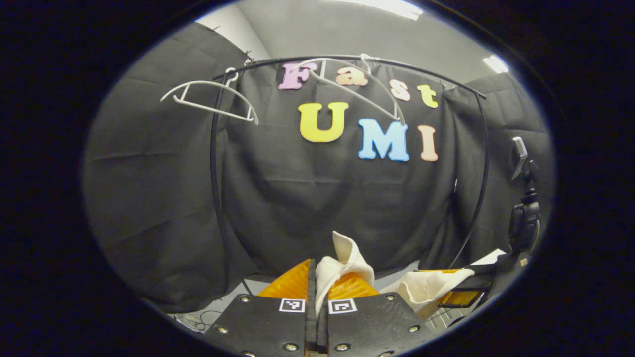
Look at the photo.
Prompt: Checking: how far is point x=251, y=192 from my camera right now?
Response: about 91.6 centimeters

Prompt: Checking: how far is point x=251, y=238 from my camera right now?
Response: about 93.2 centimeters

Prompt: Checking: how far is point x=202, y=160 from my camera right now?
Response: about 75.5 centimeters

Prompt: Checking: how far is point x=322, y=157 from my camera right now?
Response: about 89.9 centimeters

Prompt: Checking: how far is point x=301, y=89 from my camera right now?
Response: about 92.1 centimeters

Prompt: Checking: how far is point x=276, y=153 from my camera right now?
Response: about 90.6 centimeters

